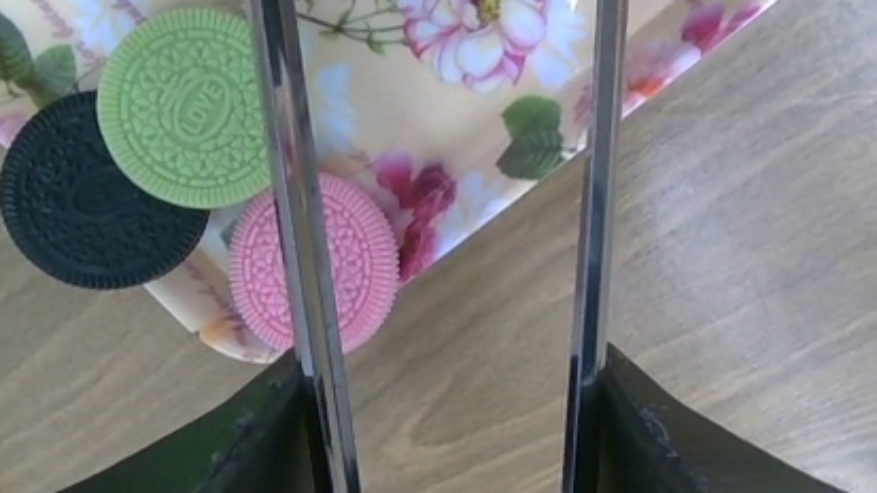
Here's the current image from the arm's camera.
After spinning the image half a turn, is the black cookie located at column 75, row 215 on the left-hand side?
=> no
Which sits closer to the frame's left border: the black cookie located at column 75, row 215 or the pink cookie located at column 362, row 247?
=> the black cookie
